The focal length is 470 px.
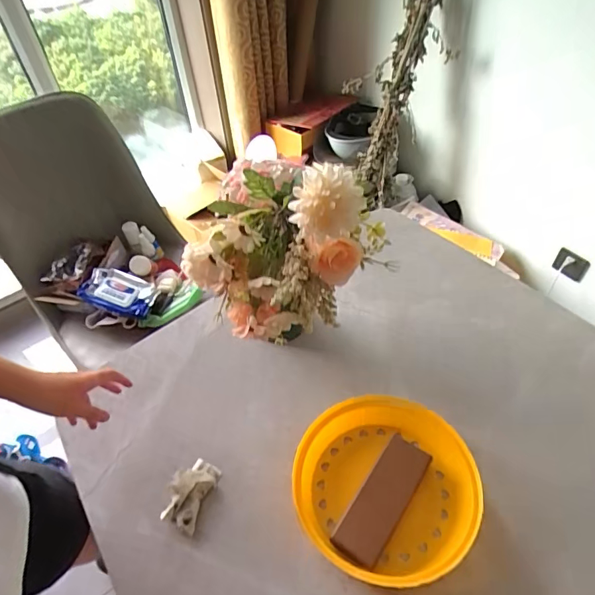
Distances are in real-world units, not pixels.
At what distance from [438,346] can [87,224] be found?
0.920 metres

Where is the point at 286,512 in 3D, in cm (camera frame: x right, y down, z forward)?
(-1.4, 27.6, 59.7)

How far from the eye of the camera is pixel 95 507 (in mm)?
606

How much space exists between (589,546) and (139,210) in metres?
1.140

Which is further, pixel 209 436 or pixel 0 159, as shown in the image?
pixel 0 159

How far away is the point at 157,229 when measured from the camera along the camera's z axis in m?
1.244

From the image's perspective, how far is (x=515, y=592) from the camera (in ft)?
1.707

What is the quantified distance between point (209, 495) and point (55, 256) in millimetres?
799

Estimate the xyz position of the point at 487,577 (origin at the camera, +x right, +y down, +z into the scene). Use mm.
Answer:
(217, 319, 530)

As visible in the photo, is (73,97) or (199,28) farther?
(199,28)

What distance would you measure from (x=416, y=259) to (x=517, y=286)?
18.2cm

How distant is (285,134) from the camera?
1639 millimetres

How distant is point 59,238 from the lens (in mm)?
1165

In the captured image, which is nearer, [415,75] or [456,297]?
[456,297]

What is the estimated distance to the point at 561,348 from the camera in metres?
0.717

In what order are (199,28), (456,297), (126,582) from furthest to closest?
(199,28), (456,297), (126,582)

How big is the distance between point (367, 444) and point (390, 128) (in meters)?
1.003

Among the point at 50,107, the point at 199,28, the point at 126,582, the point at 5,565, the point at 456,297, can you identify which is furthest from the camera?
the point at 199,28

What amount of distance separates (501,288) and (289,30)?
115.7 cm

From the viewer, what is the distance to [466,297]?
2.680 feet

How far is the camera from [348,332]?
0.785 meters

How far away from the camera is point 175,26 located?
165.0 cm

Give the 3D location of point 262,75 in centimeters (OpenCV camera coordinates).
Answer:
(-12.0, -76.4, 160.3)
